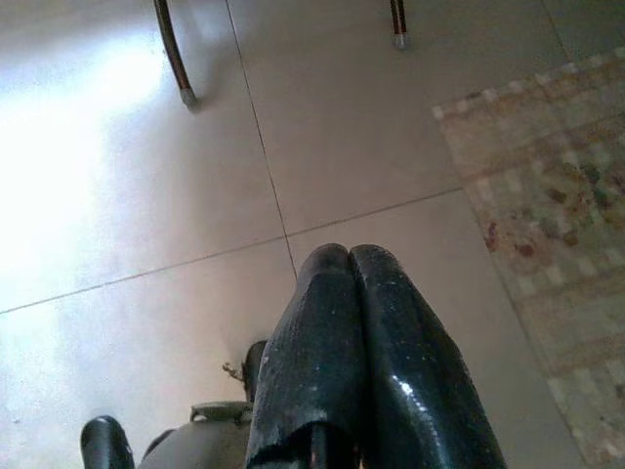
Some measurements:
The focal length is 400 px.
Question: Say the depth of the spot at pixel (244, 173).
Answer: 74.8 centimeters

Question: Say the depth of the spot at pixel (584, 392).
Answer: 66.2 centimeters

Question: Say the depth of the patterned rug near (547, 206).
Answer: 71.8 centimeters

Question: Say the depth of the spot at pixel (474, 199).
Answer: 72.8 centimeters

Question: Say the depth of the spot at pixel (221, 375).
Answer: 67.6 centimeters

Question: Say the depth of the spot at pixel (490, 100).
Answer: 76.2 centimeters

